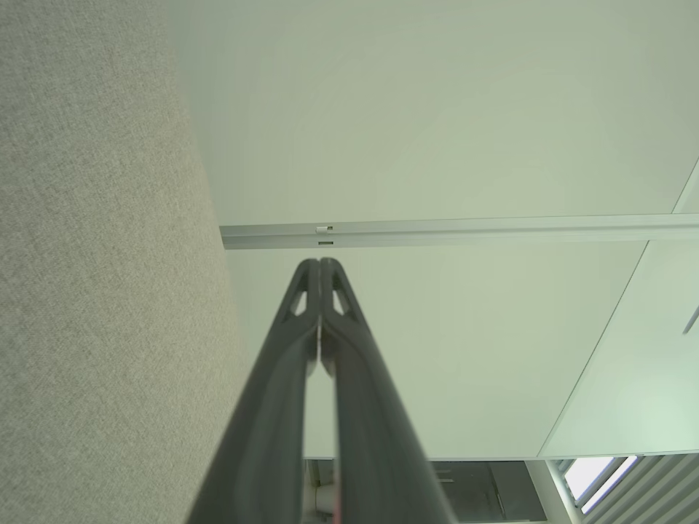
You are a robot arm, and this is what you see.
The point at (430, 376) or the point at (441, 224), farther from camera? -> point at (430, 376)
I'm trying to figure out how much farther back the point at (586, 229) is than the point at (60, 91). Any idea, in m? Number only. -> 0.608
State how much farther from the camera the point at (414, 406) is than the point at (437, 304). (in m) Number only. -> 0.231
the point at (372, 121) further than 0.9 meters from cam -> No.
